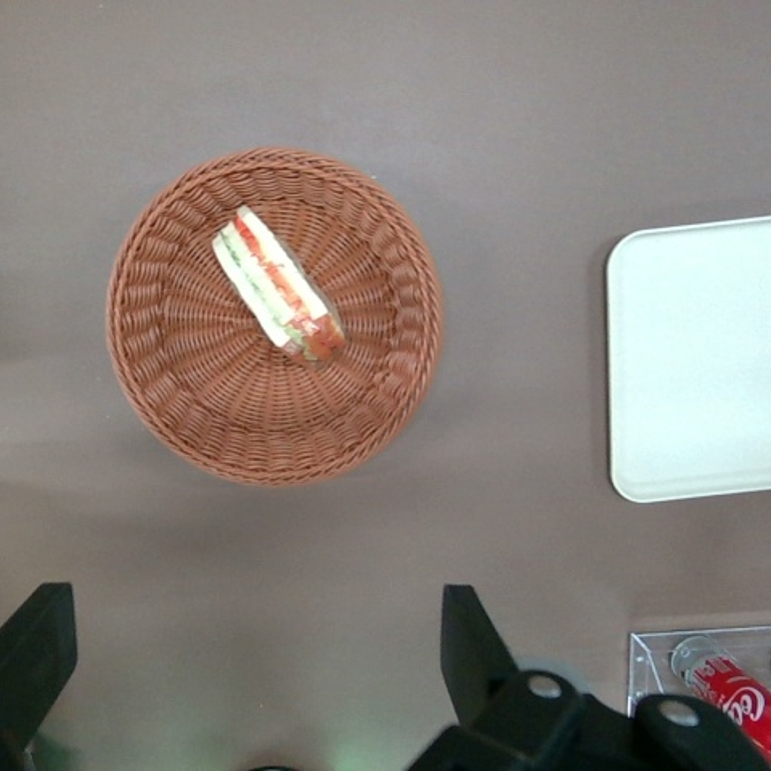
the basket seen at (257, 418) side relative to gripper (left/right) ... left
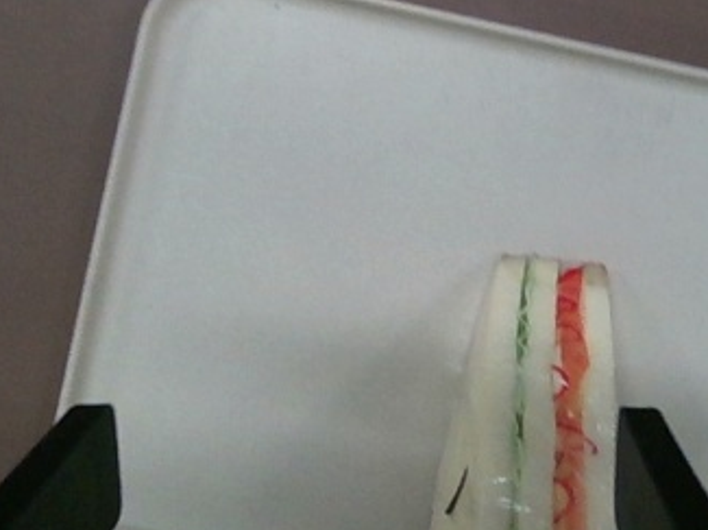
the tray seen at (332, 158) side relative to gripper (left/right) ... left
